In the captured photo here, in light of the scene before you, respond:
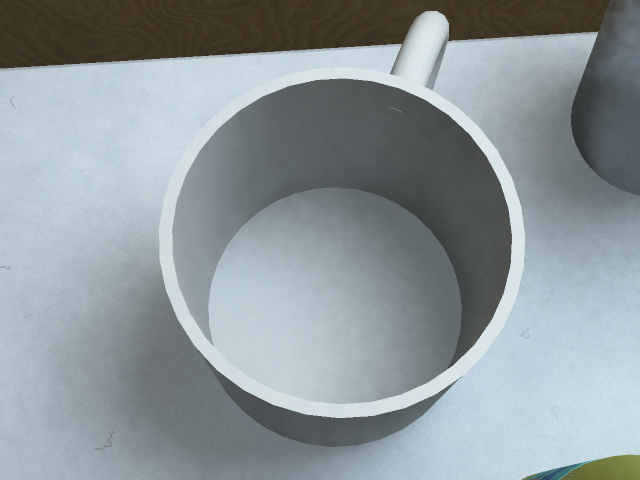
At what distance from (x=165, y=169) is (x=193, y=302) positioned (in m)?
0.07

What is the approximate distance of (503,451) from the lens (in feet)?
0.93

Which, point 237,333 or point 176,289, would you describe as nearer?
point 176,289

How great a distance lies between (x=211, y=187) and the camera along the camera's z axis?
24.7cm

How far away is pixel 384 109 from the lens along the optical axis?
24.1 centimetres

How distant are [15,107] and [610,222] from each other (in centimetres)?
19.9

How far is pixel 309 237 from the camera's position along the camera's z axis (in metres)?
0.30

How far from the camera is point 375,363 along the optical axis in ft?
0.94

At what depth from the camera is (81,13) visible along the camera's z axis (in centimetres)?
55.6

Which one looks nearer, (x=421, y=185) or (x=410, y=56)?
(x=410, y=56)

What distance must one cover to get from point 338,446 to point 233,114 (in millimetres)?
111

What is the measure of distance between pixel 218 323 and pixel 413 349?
60 millimetres

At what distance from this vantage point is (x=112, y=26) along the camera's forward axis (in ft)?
1.88

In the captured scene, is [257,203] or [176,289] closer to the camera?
[176,289]

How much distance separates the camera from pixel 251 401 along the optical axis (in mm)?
224

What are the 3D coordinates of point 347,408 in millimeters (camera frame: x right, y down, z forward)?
(6, 37, 205)

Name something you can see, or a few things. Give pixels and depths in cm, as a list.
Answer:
- mug [343,246]: 29.7 cm

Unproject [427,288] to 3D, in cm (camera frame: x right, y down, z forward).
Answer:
(3.3, 1.5, 29.3)
